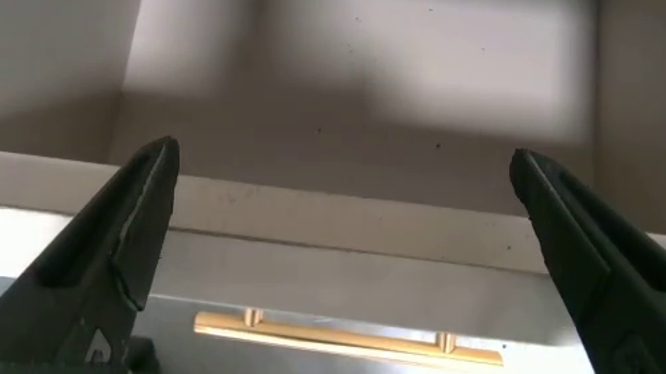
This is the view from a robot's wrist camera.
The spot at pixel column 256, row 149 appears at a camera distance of 27.8 cm.
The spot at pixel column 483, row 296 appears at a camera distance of 13.0 cm.
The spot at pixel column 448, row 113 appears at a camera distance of 28.3 cm.
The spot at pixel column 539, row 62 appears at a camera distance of 28.8 cm.
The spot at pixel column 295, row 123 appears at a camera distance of 28.0 cm.
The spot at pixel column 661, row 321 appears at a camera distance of 7.6 cm.
